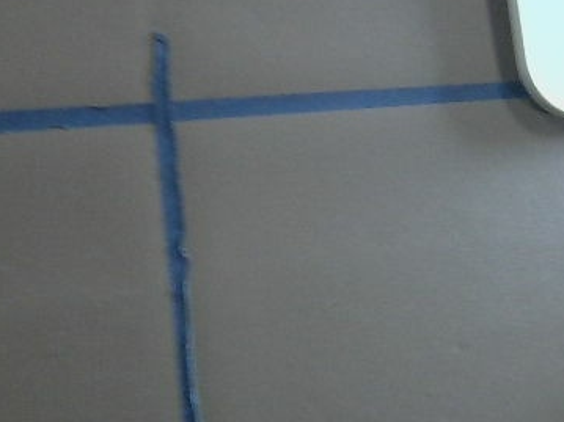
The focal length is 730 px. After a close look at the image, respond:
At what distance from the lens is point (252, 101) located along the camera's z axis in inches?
13.50

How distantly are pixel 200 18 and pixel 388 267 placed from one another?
151mm

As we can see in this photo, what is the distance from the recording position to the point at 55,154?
1.006 ft

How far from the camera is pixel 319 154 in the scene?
1.167 ft

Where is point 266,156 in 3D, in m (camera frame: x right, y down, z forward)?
(-0.007, -0.026, 0.344)

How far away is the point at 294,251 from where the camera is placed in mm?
346

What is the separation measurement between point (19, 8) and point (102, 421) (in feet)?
0.570

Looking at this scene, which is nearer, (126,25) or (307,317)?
(126,25)

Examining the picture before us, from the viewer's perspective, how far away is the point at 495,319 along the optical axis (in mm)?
390

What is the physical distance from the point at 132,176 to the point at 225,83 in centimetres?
6.2

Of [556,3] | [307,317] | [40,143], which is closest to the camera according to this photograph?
[40,143]

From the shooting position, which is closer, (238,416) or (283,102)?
(238,416)

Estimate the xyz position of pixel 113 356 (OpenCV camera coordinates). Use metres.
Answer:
(-0.070, 0.061, 0.309)

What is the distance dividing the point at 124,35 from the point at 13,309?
12.5cm

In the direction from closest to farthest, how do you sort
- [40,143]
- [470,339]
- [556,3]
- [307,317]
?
[40,143], [307,317], [470,339], [556,3]

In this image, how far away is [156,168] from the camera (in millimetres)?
323

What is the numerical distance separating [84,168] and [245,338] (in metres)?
0.103

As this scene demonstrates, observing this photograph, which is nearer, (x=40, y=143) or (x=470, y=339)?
(x=40, y=143)

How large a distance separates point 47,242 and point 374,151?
16.2 centimetres

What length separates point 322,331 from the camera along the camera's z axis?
349 millimetres

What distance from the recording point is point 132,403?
31.0cm

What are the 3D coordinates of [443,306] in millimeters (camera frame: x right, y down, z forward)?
(84, 50, 378)

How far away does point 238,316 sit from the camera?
1.090 feet
